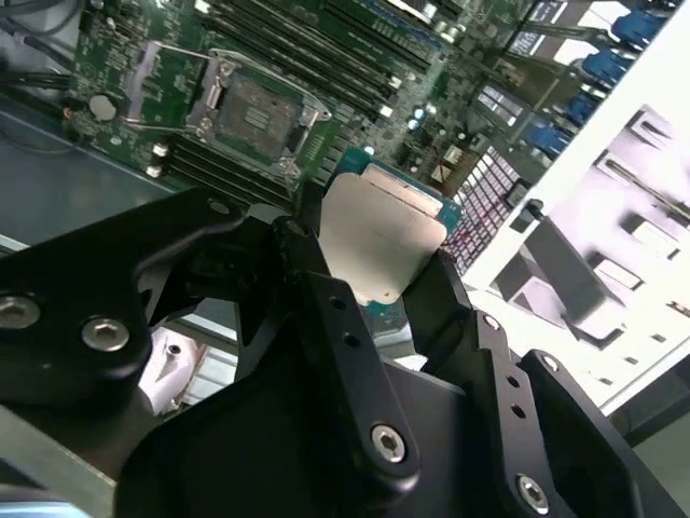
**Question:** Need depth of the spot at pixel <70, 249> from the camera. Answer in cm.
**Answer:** 7.3 cm

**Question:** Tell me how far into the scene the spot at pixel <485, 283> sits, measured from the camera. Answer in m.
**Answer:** 0.242 m

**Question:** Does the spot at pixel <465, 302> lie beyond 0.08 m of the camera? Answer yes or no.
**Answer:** Yes

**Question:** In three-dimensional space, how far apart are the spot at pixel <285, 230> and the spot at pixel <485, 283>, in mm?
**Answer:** 164 mm

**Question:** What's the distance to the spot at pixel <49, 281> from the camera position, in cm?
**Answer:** 6.6 cm

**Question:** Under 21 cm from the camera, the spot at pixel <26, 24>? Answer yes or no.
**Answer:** No

